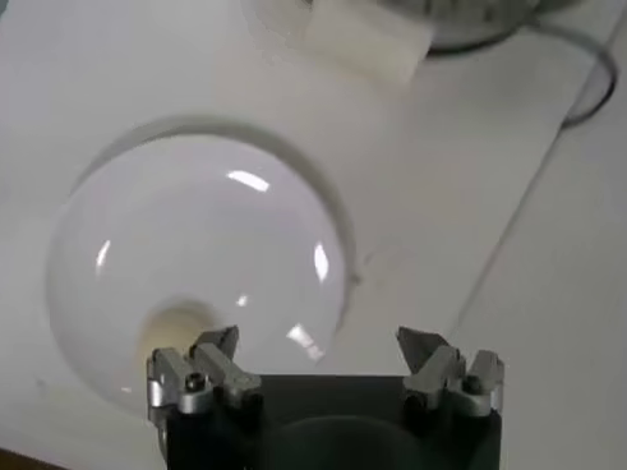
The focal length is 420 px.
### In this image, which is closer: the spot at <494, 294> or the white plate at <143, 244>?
white plate at <143, 244>

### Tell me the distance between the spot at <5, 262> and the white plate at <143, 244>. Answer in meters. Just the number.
0.134

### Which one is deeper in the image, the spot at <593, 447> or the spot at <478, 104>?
spot at <593, 447>

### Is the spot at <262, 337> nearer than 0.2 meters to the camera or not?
No

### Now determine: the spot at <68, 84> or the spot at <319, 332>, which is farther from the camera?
spot at <319, 332>

